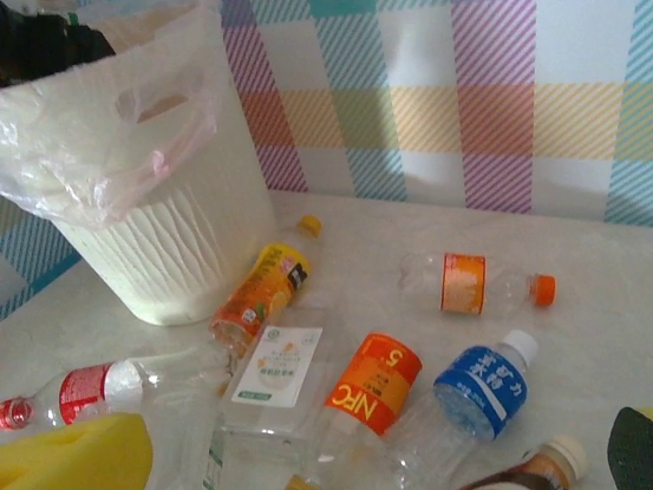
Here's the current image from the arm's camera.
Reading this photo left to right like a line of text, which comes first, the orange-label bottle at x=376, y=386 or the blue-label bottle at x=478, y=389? The orange-label bottle.
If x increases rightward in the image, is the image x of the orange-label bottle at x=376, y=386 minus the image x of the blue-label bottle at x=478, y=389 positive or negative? Negative.
